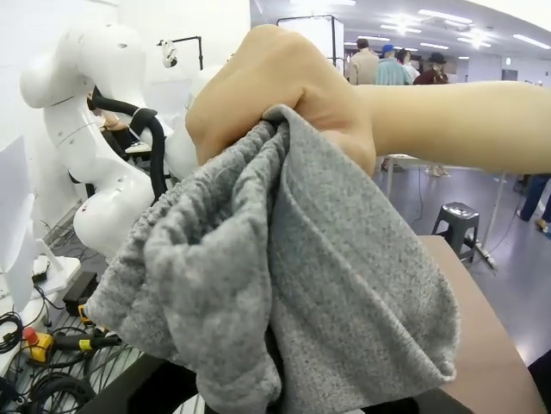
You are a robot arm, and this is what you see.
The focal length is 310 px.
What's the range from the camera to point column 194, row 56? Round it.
That's 2.16 m.
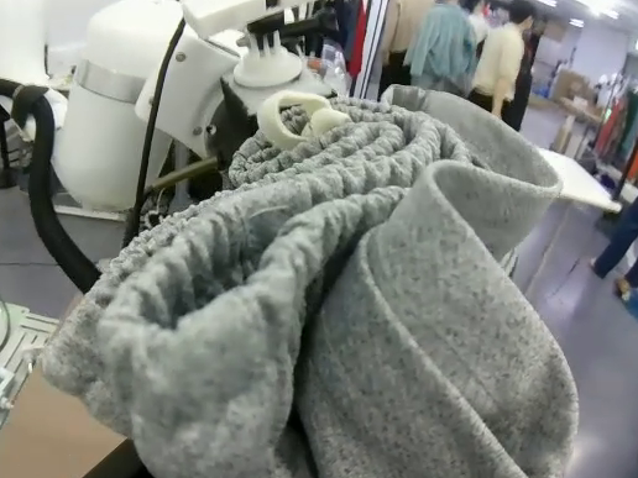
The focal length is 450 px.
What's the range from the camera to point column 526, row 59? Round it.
That's 3.41 m.
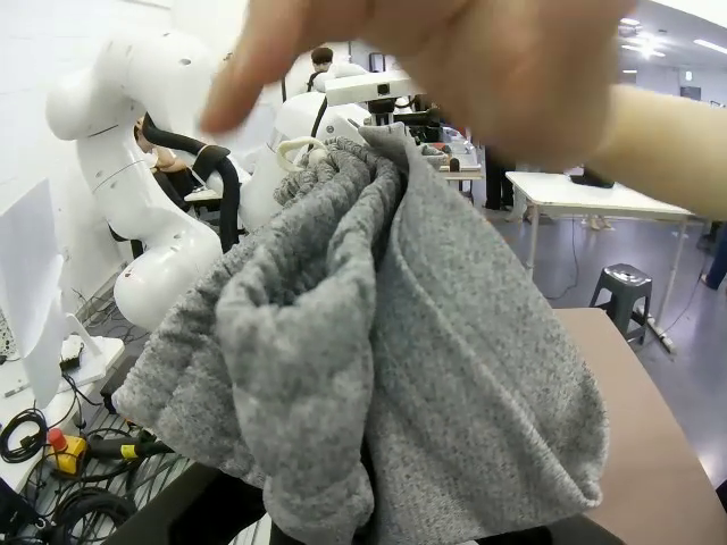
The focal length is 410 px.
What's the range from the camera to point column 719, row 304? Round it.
That's 2.26 m.
